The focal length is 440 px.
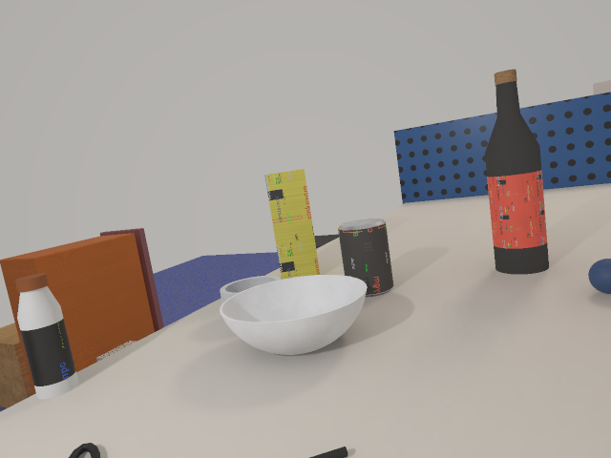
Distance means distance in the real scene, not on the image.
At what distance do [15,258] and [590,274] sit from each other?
2.14m

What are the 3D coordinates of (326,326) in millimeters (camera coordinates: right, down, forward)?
(22, 102, 456)

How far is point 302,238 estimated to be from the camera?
0.81 meters

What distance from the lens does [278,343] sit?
459 mm

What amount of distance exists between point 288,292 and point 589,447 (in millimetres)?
388

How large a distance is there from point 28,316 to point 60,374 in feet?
0.24

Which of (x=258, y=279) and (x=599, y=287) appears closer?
(x=599, y=287)

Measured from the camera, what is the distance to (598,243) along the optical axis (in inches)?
30.06

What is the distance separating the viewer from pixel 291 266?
818 millimetres

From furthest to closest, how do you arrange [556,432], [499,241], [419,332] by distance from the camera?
[499,241] > [419,332] > [556,432]

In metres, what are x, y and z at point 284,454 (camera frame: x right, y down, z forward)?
(-0.015, 0.167, 0.325)

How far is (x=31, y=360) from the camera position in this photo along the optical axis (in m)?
0.48

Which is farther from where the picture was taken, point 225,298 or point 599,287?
point 225,298

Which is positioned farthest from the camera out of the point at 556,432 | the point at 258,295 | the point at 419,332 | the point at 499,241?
the point at 499,241

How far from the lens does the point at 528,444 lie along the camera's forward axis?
11.68 inches

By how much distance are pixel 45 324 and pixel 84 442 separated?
0.15m

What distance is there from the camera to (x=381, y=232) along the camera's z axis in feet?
2.15

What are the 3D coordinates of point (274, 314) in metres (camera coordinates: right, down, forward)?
(-0.042, 0.115, 0.588)

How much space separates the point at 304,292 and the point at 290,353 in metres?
0.13

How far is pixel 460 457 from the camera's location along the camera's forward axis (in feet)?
0.96

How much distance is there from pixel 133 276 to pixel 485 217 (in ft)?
5.77

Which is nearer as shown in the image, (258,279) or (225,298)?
(225,298)

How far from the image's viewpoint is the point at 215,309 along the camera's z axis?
72.0 cm
